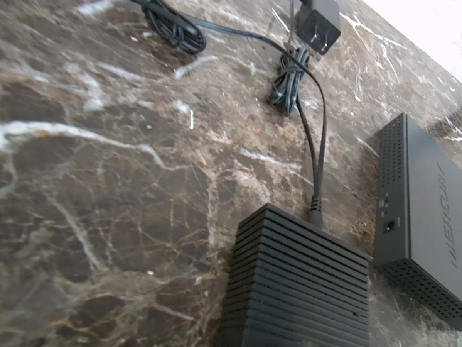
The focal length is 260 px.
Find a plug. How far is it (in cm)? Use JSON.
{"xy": [318, 17], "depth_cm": 23.7}
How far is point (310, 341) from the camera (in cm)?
10.0
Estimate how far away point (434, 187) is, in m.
0.223
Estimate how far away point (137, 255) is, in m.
0.107
